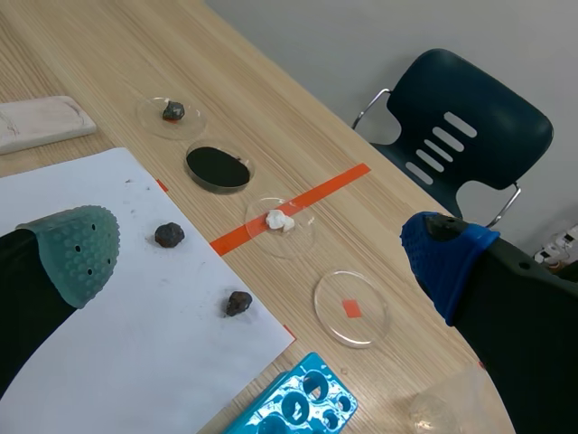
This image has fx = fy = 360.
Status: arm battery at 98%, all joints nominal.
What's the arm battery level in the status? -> The arm battery is at 98%.
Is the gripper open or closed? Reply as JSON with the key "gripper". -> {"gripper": "open"}
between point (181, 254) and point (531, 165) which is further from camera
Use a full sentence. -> Between point (531, 165) and point (181, 254), the one that lies farther from the camera is point (531, 165).
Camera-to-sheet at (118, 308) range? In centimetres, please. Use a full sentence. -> The image puts the sheet at (118, 308) at a depth of 30.4cm.
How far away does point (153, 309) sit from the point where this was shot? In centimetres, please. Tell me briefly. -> Point (153, 309) sits 31.4cm from the camera.
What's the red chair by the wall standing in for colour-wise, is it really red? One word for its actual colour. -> Dark-teal
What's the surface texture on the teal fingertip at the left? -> It's covered in small raised bumps.
